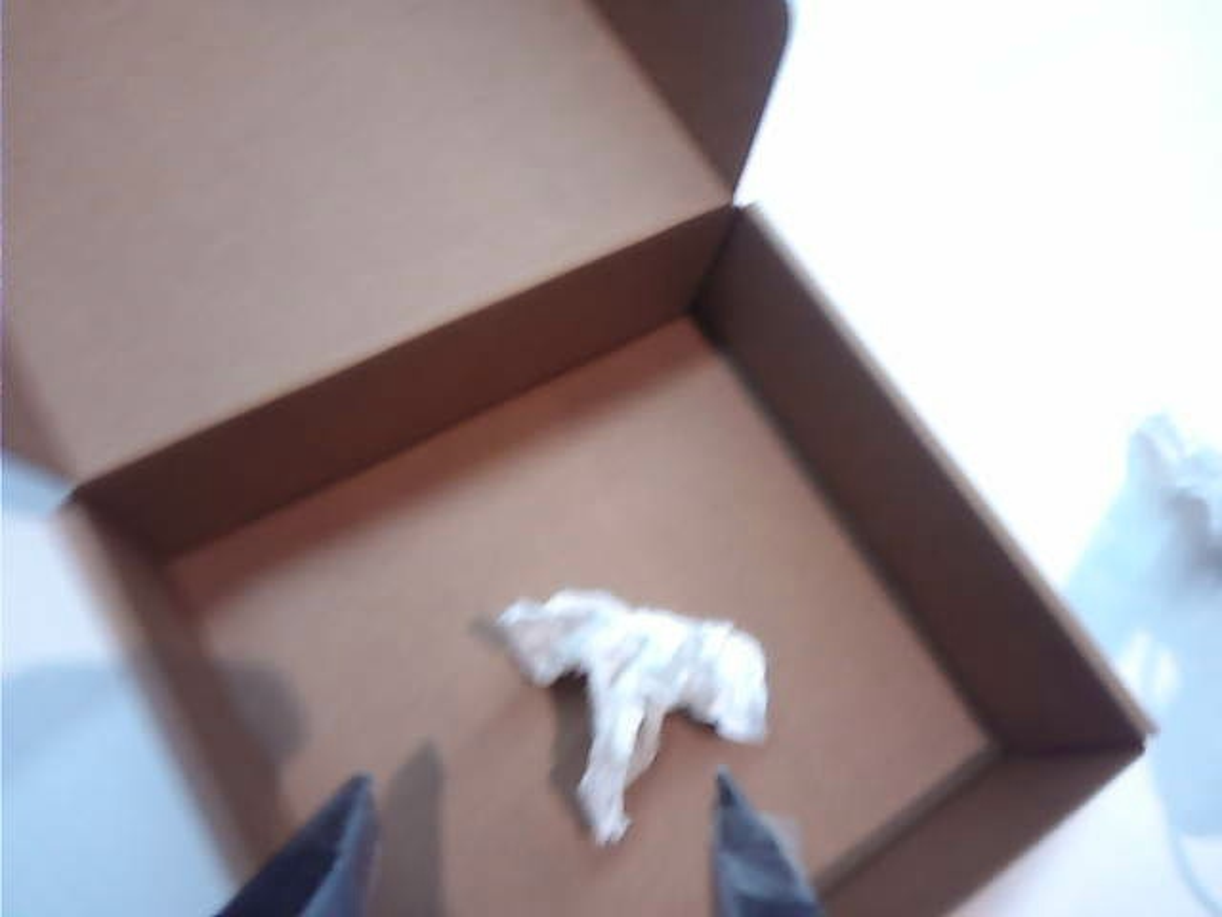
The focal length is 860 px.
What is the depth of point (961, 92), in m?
0.372
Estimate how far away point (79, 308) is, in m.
0.212
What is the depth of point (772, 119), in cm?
34.9
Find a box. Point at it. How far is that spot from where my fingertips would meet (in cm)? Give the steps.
Where the fingertips would meet: pixel (542, 808), depth ~ 9.5 cm
Box: pixel (405, 325), depth ~ 22.6 cm
Forward = object depth - fingertip depth = 22.6 - 9.5 = 13.1 cm
Right of the fingertips ~ -4.8 cm
Down from the fingertips ~ -7.3 cm
Total distance = sqrt(forward**2 + right**2 + down**2) = sqrt(13.1**2 + (-4.8)**2 + (-7.3)**2) = 15.7 cm
